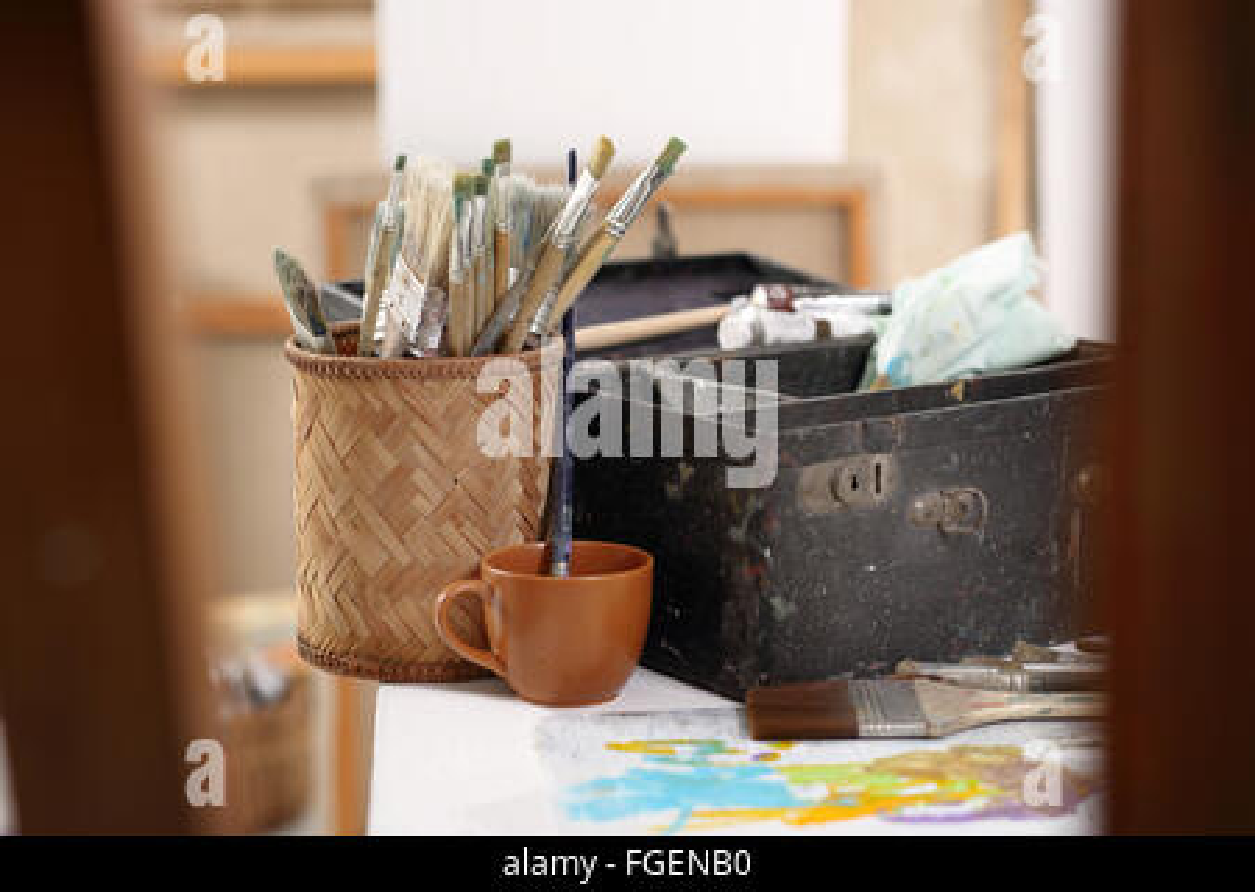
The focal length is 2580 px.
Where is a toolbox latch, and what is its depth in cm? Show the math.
Location: (952, 511)
Opposite edges: (910, 511), (988, 511)
Size in pixels = 988 - 910 = 78 px
Physical size: about 4.1 cm
Distance from the camera = focal length * physical size / size in pixels = 2580 * 4.1 / 78 = 135.6 cm
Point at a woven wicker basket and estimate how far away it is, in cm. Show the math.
Location: (402, 503)
Opposite edges: (366, 675), (433, 360)
Size in pixels = sqrt((433 - 366)^2 + (675 - 360)^2) = 322 px
Physical size: about 16.9 cm
Distance from the camera = focal length * physical size / size in pixels = 2580 * 16.9 / 322 = 135.4 cm
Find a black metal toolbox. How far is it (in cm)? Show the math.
Location: (860, 517)
Opposite edges: (581, 533), (1100, 489)
Size in pixels = sqrt((1100 - 581)^2 + (533 - 489)^2) = 521 px
Physical size: about 27.4 cm
Distance from the camera = focal length * physical size / size in pixels = 2580 * 27.4 / 521 = 135.7 cm
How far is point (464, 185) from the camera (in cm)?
132.0
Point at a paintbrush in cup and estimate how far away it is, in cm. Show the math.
Location: (564, 450)
Opposite edges: (559, 572), (570, 154)
Size in pixels = sqrt((570 - 559)^2 + (572 - 154)^2) = 418 px
Physical size: about 21.7 cm
Distance from the camera = focal length * physical size / size in pixels = 2580 * 21.7 / 418 = 133.9 cm
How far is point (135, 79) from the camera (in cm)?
76.3
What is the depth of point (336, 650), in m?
1.384
